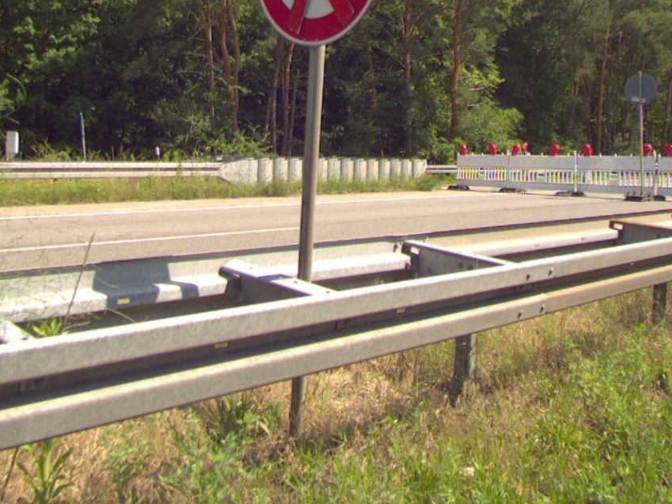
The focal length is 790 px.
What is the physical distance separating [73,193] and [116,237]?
6.54 m

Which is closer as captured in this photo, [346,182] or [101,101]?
[346,182]

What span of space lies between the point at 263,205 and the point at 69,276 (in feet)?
29.4

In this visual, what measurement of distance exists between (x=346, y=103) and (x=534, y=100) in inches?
497

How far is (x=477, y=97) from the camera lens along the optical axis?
41281 mm

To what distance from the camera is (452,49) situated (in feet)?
134

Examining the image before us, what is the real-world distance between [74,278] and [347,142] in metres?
34.1

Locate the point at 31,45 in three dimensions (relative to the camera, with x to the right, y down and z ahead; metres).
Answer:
(-14.18, -9.21, 34.94)

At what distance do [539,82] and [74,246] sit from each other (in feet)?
146

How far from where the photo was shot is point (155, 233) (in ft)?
32.5

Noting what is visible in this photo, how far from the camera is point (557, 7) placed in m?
47.5

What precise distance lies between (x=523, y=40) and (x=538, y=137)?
5677 millimetres

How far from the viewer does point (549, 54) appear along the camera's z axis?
167ft

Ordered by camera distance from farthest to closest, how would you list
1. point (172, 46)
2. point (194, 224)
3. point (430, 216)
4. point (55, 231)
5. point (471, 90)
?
point (471, 90) → point (172, 46) → point (430, 216) → point (194, 224) → point (55, 231)

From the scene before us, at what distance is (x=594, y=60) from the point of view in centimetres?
5299

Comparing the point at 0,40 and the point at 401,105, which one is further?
the point at 401,105

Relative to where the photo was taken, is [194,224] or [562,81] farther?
[562,81]

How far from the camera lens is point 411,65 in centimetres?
4081

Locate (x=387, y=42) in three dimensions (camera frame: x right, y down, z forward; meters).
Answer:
(2.74, -10.91, 42.77)

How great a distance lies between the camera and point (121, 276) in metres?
6.67

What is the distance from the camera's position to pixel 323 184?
2063cm

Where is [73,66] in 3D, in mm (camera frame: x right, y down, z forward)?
(-12214, -8199, 35118)

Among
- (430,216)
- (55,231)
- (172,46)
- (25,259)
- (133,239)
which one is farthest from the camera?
(172,46)
